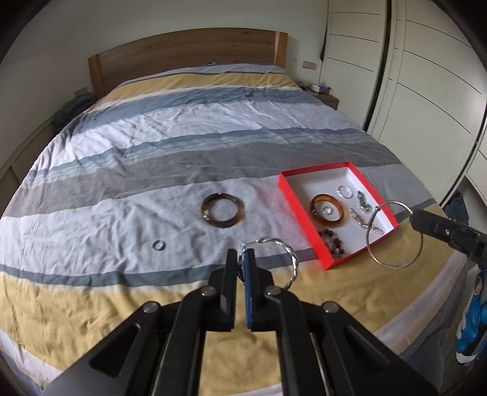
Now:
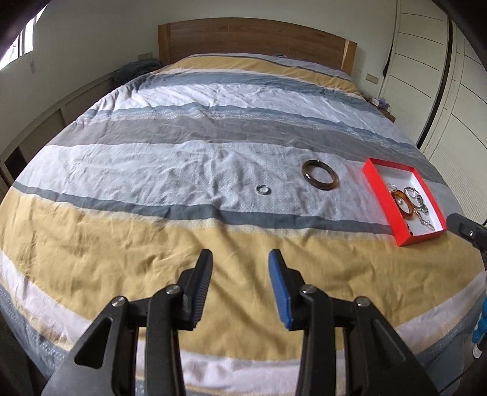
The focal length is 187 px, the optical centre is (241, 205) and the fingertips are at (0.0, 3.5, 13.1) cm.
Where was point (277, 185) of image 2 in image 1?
[172, 237]
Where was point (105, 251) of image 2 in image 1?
[58, 319]
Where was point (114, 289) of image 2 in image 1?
[71, 348]
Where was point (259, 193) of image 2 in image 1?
[155, 250]
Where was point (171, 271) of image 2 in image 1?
[99, 332]
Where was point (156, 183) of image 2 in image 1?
[79, 253]
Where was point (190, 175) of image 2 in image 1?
[101, 241]
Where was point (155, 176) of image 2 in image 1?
[78, 246]
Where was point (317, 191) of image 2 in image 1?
[217, 231]
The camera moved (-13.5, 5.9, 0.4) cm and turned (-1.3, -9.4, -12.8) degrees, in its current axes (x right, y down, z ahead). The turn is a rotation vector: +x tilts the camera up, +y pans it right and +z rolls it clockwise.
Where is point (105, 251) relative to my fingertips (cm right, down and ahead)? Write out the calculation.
In image 1: (58, 319)
Lens distortion: too large to triangulate
Depth ≈ 20.9 cm
Right of the camera ≈ -19.4 cm
Down from the camera ≈ 6.6 cm
From the fingertips = (right, down, depth) − fingertips = (-19.4, 6.6, 20.9) − (0.0, 3.5, 13.1) = (-19.4, 3.1, 7.8) cm
Would the fingertips close on that exact spot? no
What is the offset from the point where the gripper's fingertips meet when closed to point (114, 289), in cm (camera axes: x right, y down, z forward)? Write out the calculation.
In image 1: (71, 348)
Lens distortion: too large to triangulate
Depth ≈ 18.0 cm
Right of the camera ≈ -16.1 cm
Down from the camera ≈ 10.7 cm
From the fingertips = (right, down, depth) − fingertips = (-16.1, 10.7, 18.0) − (0.0, 3.5, 13.1) = (-16.1, 7.2, 4.9) cm
Would the fingertips close on that exact spot? no
